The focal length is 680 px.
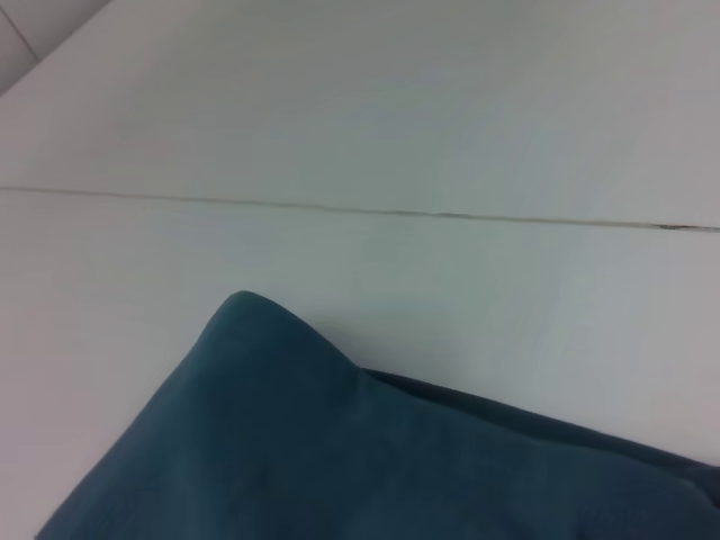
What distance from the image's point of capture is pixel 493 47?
482mm

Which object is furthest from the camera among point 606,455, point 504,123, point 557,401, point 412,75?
point 412,75

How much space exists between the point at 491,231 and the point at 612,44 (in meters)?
0.174

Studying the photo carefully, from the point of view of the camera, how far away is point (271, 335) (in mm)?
275

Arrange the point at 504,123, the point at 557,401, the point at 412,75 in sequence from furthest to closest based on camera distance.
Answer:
the point at 412,75, the point at 504,123, the point at 557,401

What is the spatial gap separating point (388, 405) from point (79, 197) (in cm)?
37.0

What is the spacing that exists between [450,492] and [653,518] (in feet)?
0.214

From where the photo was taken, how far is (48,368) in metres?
0.396

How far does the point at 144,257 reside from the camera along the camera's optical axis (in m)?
0.443

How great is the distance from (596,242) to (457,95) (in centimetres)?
17.4

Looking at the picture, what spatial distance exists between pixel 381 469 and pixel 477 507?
37 millimetres

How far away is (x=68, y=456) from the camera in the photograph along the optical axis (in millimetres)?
342

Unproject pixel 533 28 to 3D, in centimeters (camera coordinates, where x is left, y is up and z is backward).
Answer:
(-11.8, 17.1, -48.3)

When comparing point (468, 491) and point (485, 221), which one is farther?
point (485, 221)

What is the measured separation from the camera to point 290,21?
63.3cm

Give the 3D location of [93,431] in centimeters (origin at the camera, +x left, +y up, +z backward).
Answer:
(13.8, -8.0, -34.7)

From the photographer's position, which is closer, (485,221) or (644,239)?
(644,239)

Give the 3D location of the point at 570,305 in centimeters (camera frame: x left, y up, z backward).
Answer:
(-9.1, -1.5, -30.5)

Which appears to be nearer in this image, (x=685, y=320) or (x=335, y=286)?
(x=685, y=320)

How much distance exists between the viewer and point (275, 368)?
268 millimetres

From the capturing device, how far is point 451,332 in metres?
0.316

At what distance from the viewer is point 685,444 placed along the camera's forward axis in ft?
0.808

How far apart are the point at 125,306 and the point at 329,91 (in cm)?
22.1
